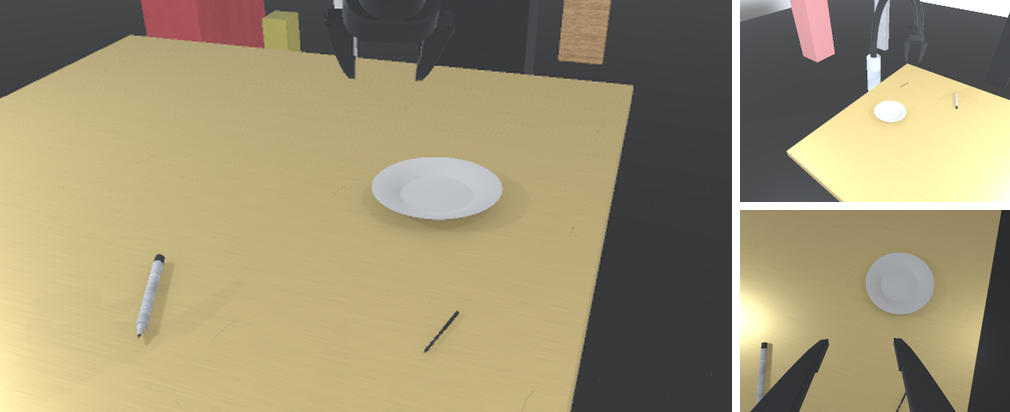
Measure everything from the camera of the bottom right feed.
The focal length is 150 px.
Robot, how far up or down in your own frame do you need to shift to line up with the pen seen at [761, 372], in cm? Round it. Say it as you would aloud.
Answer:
Sixteen centimetres down
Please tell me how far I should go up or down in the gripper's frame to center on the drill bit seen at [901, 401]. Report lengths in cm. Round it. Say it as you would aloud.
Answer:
Twenty centimetres down
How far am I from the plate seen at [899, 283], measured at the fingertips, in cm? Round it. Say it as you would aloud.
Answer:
Twenty-five centimetres
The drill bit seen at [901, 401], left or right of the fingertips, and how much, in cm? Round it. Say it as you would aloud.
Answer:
Six centimetres to the right
